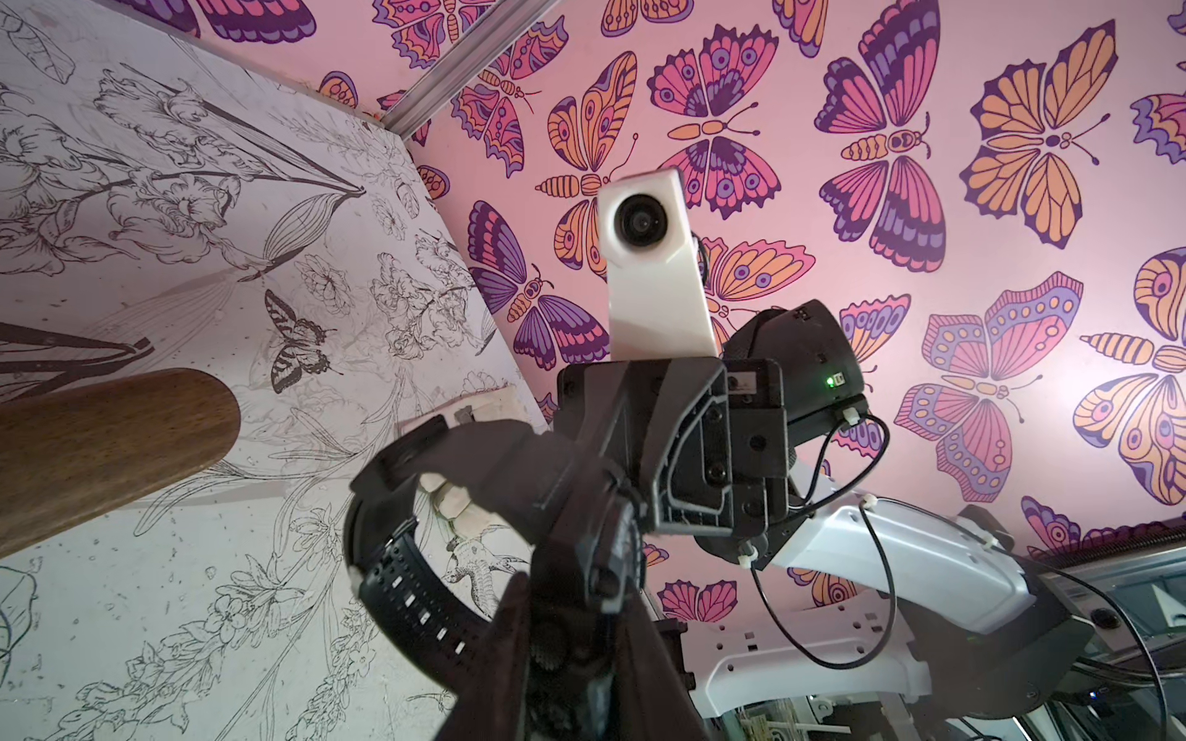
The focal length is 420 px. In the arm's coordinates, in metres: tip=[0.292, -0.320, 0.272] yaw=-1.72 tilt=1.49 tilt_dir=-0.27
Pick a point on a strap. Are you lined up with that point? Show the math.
Strap: pixel (412, 578)
Going straight down, the gripper lands at: (402, 664)
Offset right in the image ≈ -0.007 m (measured in the arm's xy plane; from this camera angle, the point appears right of the landing spot)
Offset up in the image ≈ 0.019 m
Image right, in the arm's axes = (cos(yaw), sin(yaw)) = (cos(-1.72), sin(-1.72)) = (-0.149, -0.989)
Image up, in the arm's axes = (-sin(yaw), cos(yaw)) = (0.989, -0.149)
Move = offset right * image right + offset up * image up = -0.007 * (-0.149, -0.989) + 0.019 * (0.989, -0.149) = (0.020, 0.004) m
New position = tip + move = (0.292, -0.320) + (0.020, 0.004) = (0.312, -0.316) m
Distance to move = sqrt(0.020^2 + 0.004^2) = 0.02040 m
Lined up (within 0.02 m)? 0.02040 >= 0.02, so no
